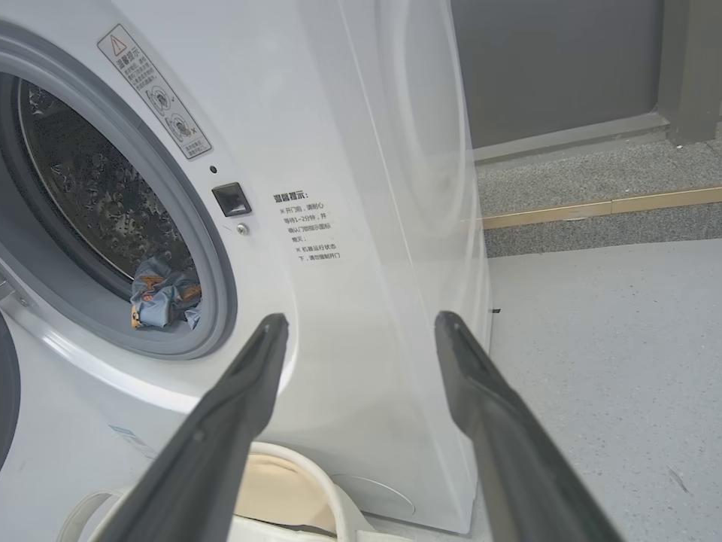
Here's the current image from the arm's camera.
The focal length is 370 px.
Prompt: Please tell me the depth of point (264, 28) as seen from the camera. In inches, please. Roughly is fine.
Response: It's about 7 inches away.

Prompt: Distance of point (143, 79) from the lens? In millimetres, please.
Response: About 220 millimetres from the camera.

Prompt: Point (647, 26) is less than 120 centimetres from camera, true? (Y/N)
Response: Y

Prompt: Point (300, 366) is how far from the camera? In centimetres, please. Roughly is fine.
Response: It's about 31 centimetres away.

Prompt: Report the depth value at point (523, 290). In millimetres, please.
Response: Roughly 787 millimetres from the viewpoint.

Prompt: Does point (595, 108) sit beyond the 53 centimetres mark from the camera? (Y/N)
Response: Y

